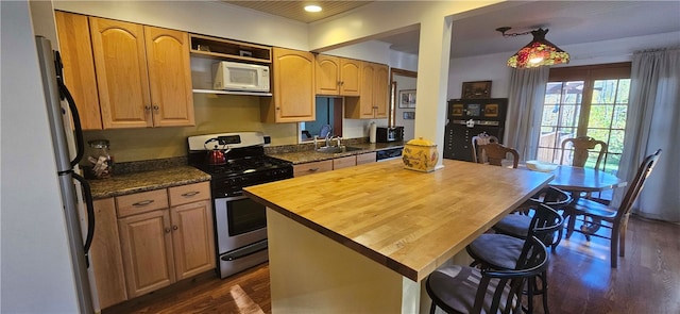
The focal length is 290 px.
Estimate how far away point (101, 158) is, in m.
2.100
